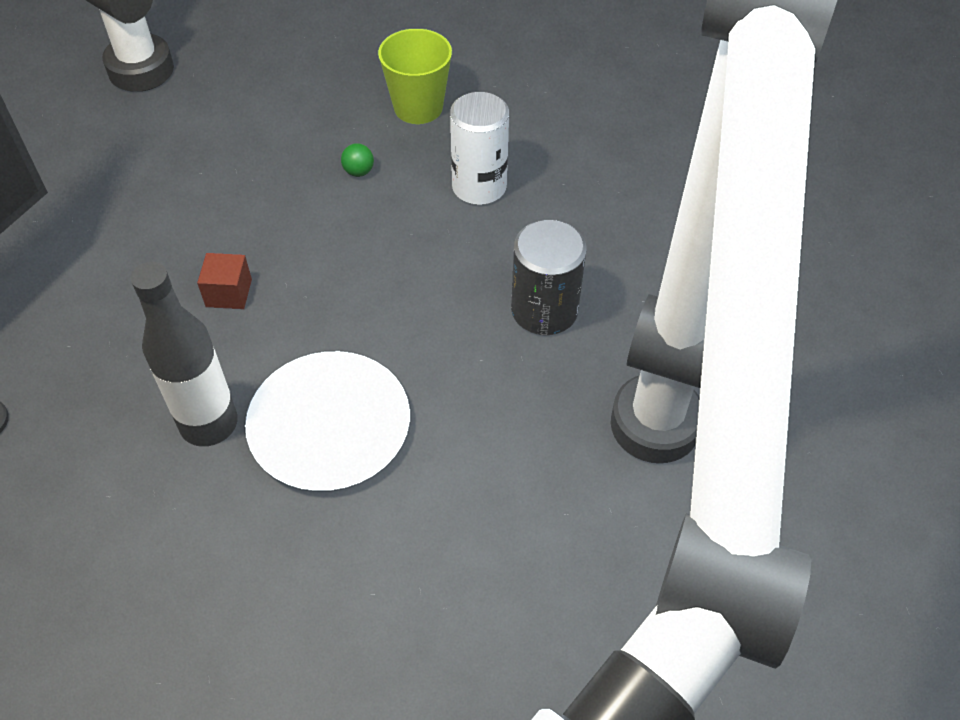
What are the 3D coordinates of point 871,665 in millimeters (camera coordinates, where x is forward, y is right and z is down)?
(893, 345, 269)

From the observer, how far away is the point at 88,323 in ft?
3.64

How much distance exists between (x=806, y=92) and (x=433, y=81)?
27.19 inches

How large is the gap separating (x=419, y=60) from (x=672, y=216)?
1.259 feet

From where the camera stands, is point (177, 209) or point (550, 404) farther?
point (177, 209)

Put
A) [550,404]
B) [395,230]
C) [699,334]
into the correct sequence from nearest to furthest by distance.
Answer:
[699,334]
[550,404]
[395,230]

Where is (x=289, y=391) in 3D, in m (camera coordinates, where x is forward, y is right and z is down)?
(1.047, -0.197, 0.033)

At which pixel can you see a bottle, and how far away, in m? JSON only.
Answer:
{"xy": [183, 361], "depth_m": 0.906}

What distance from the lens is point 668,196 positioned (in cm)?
122.3

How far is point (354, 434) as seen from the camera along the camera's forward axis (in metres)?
1.02

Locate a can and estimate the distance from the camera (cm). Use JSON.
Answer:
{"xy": [479, 147], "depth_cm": 113.4}

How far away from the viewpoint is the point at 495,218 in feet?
3.94

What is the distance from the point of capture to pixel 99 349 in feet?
3.57

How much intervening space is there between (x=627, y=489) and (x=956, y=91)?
0.76m

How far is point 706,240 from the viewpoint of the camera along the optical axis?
2.560 ft

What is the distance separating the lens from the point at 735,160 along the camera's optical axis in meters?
0.61

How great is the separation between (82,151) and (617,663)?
99.7 cm

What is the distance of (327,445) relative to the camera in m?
1.02

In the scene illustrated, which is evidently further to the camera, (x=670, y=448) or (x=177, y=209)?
(x=177, y=209)
